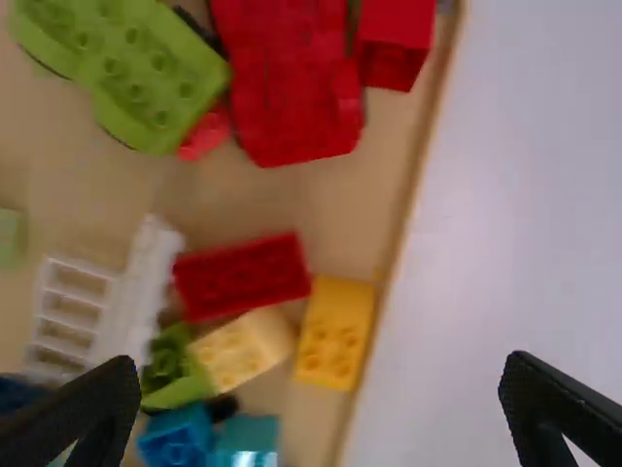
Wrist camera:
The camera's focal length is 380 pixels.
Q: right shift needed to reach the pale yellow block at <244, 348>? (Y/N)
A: N
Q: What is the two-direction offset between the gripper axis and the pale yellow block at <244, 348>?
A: Left: 3.9 centimeters; down: 6.4 centimeters
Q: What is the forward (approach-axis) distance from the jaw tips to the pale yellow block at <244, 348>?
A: About 8.0 centimeters
